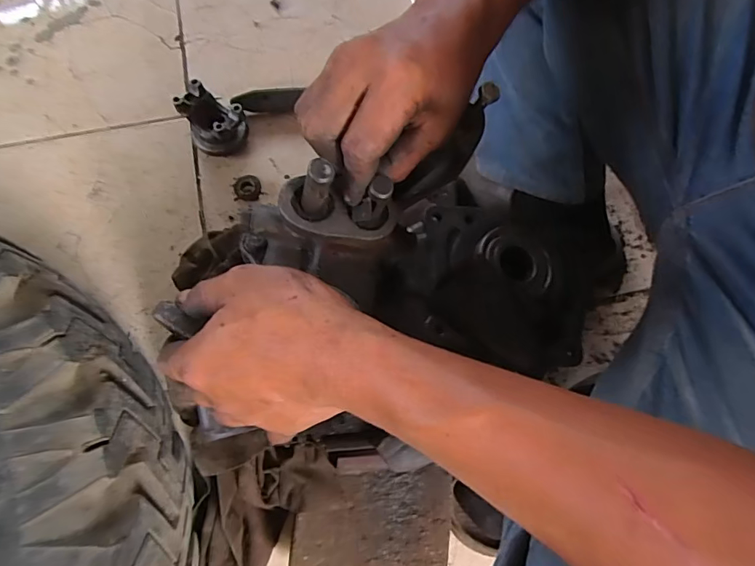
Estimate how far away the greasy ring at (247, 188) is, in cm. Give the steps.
Edge pixels: (232, 187), (262, 187)
True span ~ 4.3 cm
Span in the image = 262 - 232 = 30 px
Focal length ~ 470 px
Distance = focal length * true span / span in the image = 470 * 4.3 / 30 = 67.4 cm
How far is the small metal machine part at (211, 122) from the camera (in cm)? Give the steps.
Edge pixels: (172, 98), (247, 142)
True span ~ 12.2 cm
Span in the image = sqrt((247 - 172)**2 + (142 - 98)**2) = 87 px
Distance = focal length * true span / span in the image = 470 * 12.2 / 87 = 65.9 cm
